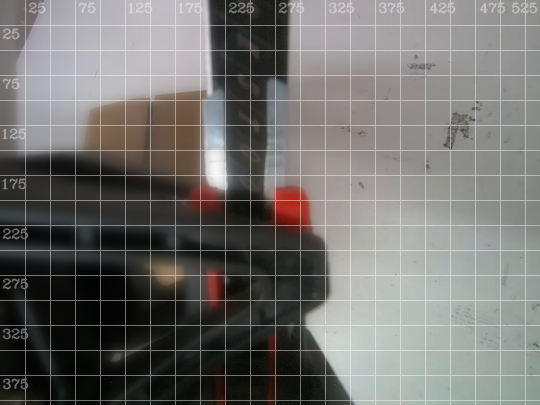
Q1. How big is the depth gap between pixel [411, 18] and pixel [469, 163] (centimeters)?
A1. 4.9 cm

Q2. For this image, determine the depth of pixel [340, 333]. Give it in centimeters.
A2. 28.6 cm

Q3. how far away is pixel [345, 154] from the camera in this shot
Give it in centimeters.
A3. 32.7 cm

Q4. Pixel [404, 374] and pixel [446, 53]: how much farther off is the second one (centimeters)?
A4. 6.4 cm

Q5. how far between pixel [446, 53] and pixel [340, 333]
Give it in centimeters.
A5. 35.7 cm

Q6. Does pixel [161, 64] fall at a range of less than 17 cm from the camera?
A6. No

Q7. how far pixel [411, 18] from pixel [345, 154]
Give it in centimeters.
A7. 20.5 cm

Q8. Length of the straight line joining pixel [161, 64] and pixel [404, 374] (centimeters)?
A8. 53.7 cm

